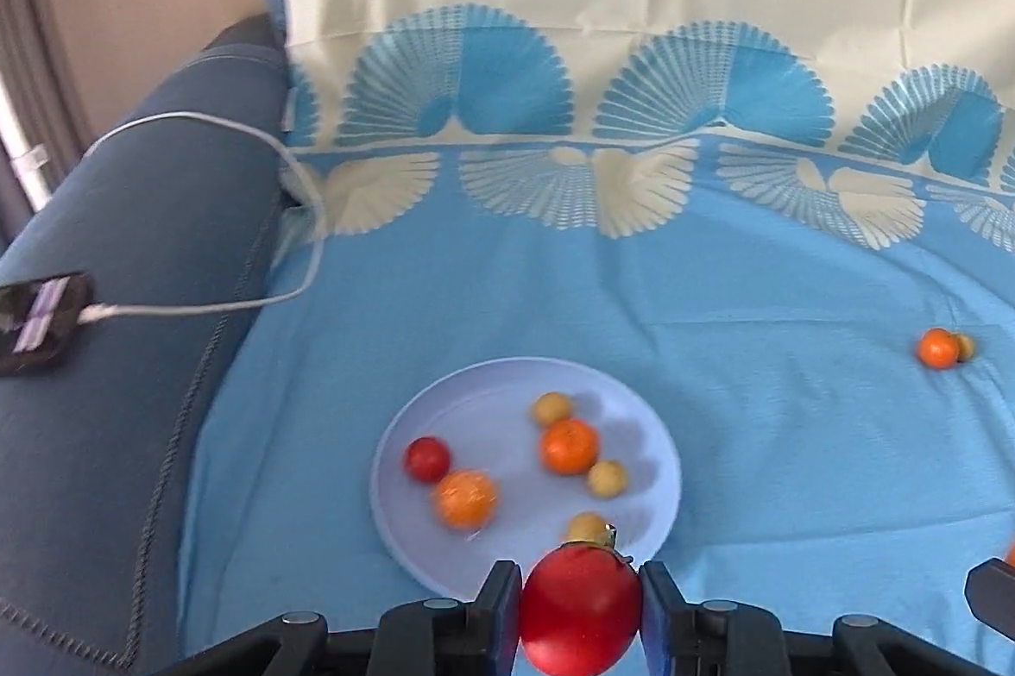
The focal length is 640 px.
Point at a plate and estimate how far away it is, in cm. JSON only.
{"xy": [478, 407], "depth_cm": 44.8}
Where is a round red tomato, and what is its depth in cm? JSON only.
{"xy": [579, 601], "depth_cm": 12.8}
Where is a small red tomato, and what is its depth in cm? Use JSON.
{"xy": [425, 457], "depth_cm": 40.1}
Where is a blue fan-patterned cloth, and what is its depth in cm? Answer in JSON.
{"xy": [747, 255], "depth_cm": 58.3}
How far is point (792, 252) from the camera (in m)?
0.590
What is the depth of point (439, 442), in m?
0.410
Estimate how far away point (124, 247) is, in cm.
35.3
